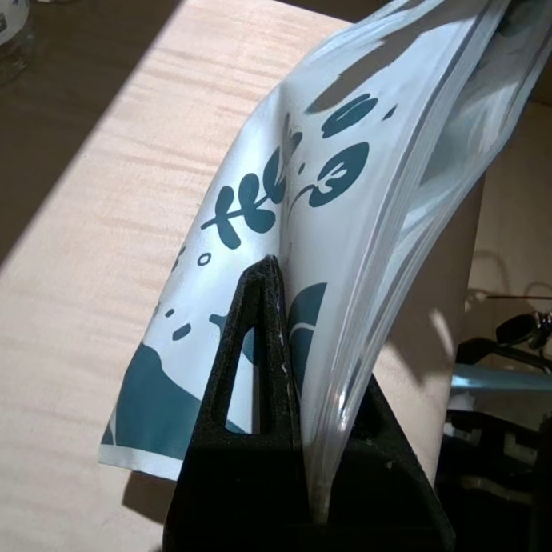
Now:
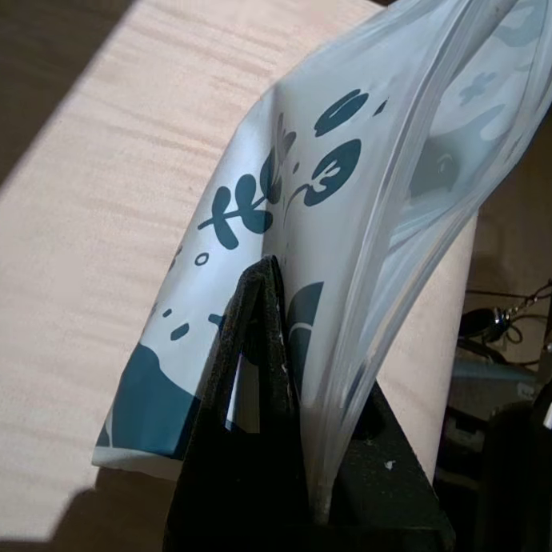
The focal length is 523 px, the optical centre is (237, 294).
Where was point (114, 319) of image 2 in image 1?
[130, 319]
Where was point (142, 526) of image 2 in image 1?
[155, 496]
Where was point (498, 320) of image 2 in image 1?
[540, 325]
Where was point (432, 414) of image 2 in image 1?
[430, 396]
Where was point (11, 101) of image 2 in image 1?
[44, 142]
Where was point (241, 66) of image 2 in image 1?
[242, 96]
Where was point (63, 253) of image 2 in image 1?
[87, 265]
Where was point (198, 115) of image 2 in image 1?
[204, 141]
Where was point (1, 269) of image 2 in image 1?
[35, 281]
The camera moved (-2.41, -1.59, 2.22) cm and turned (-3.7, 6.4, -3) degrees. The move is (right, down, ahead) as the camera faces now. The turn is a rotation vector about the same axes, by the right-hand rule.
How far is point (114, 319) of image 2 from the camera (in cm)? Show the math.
Match in image 1: (130, 319)
Lens distortion: small
With the camera's turn undone = (130, 319) rotated by (3.7, -6.4, 3) degrees = (67, 278)
Parallax in x = 67 − 114 = -47 px
Pixels from centre = 67 − 237 = -170 px
Depth = (focal length × move right − pixels from centre × move ahead) ÷ parallax = (523 × (-2.41) − (-170) × 2.22) ÷ (-47) = (-1260.43 − (-377.4)) ÷ (-47) = -883.03 ÷ (-47) = 18.8 cm
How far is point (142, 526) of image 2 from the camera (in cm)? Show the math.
Match in image 1: (155, 496)
Lens distortion: small
With the camera's turn undone = (155, 496) rotated by (3.7, -6.4, 3) degrees = (87, 457)
Parallax in y = 457 − 526 = -69 px
Pixels from centre = 457 − 294 = 163 px
Depth = (focal length × move down − pixels from centre × move ahead) ÷ parallax = (523 × (-1.59) − 163 × 2.22) ÷ (-69) = (-831.57 − 361.86) ÷ (-69) = -1193.43 ÷ (-69) = 17.3 cm
